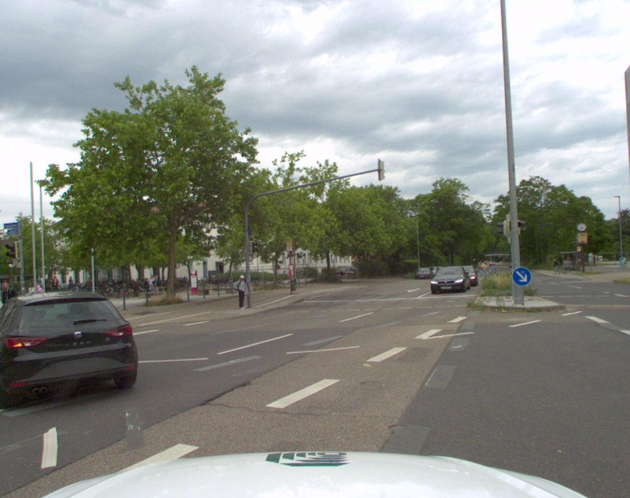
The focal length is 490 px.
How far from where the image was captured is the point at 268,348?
1037 cm

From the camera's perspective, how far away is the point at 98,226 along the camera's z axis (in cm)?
2233

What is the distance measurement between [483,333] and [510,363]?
3566 millimetres

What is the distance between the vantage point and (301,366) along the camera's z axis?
8.17m

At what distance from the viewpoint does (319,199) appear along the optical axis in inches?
2048

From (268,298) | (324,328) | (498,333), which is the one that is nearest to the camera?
(498,333)

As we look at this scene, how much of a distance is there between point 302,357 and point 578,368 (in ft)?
14.8

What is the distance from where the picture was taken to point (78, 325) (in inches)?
234

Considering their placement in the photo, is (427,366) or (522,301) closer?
(427,366)

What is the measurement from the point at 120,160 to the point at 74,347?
20.1m

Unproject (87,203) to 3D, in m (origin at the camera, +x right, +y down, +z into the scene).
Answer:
(-10.50, -2.02, 22.39)

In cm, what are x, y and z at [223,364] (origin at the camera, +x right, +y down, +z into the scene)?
(-165, 203, 866)

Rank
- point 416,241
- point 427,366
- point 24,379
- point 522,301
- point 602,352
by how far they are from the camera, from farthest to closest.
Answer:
point 416,241 → point 522,301 → point 602,352 → point 427,366 → point 24,379

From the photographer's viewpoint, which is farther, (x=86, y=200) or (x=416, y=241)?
(x=416, y=241)

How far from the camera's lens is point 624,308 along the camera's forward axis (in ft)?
51.8

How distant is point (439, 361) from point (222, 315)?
14.9 m

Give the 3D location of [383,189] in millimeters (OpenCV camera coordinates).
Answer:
(10682, -9294, 79693)

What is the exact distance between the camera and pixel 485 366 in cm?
744

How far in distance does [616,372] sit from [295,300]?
21544 millimetres

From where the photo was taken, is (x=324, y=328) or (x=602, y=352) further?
(x=324, y=328)

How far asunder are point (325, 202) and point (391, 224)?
17324mm

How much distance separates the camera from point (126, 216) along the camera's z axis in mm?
22215

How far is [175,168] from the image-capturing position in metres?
23.0
